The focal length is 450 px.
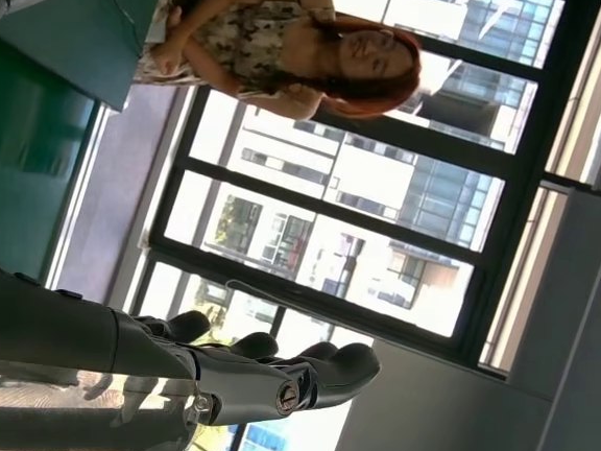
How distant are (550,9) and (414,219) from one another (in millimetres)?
1598

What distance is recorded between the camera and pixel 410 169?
3.026 meters

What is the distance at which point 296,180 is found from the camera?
305.5 centimetres

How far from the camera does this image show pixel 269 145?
10.109 ft

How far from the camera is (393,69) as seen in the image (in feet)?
3.627

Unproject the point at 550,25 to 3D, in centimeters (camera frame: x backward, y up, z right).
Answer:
(-302.5, 128.0, 158.9)

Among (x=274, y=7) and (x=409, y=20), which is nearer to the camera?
(x=274, y=7)

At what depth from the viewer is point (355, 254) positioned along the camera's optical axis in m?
2.992

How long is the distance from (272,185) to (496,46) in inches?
67.05

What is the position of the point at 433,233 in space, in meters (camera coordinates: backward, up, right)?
(-2.983, -0.052, 0.846)

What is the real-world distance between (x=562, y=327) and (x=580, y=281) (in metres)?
0.296

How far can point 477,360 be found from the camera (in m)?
2.822

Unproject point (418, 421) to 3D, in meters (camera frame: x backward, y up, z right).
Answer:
(-2.766, -1.181, 0.705)

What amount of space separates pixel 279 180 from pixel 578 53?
2051 mm

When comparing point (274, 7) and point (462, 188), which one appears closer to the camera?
point (274, 7)

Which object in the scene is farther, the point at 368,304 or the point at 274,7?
the point at 368,304

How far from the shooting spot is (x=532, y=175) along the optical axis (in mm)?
2966

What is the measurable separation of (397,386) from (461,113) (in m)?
1.794

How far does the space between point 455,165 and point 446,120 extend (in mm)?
304

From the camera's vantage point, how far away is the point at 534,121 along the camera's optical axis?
2995 mm

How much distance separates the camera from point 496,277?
114.27 inches
